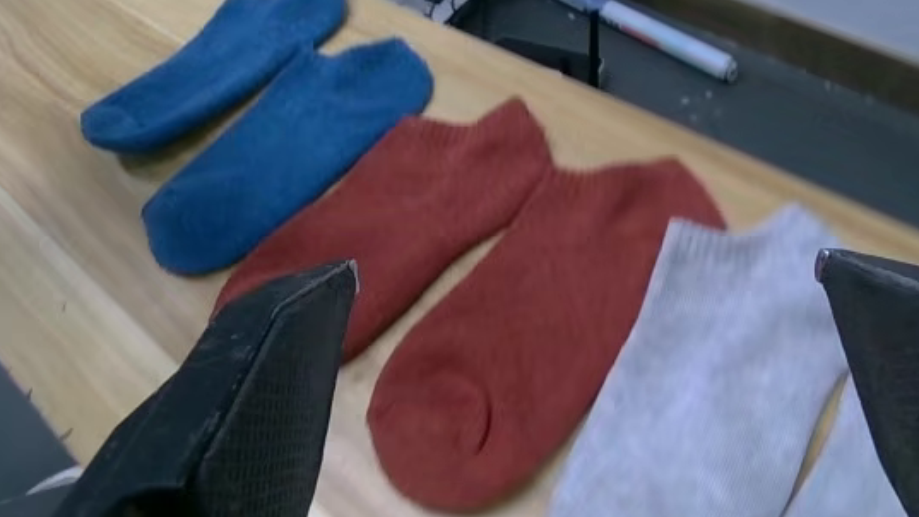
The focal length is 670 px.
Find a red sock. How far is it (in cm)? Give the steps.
Pixel: (495, 375)
Endpoints: (399, 487), (680, 167)
Size in pixels = √((680 - 399)² + (487 - 167)²) = 426 px
Real size ≈ 18.4 cm
Distance = focal length · real size / size in pixels = 670 · 18.4 / 426 = 28.9 cm
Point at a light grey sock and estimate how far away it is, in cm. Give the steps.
Pixel: (671, 495)
Endpoints: (608, 379), (800, 462)
Size in pixels = √((800 - 608)² + (462 - 379)²) = 209 px
Real size ≈ 7.3 cm
Distance = focal length · real size / size in pixels = 670 · 7.3 / 209 = 23.4 cm
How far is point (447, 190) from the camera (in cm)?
32.8
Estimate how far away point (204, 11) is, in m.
0.46
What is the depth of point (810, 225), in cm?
28.7
